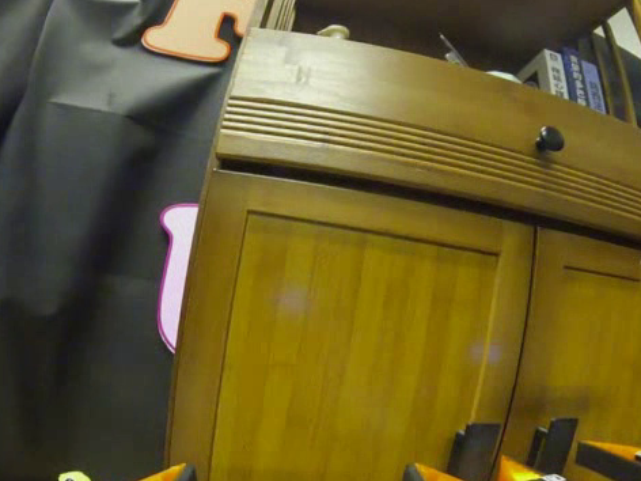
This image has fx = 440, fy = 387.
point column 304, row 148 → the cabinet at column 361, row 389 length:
8 in
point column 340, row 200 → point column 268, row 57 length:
6 in
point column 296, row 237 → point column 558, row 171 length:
10 in
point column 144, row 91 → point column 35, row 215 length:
12 in
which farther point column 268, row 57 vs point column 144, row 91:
Point column 144, row 91
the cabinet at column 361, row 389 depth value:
12 in
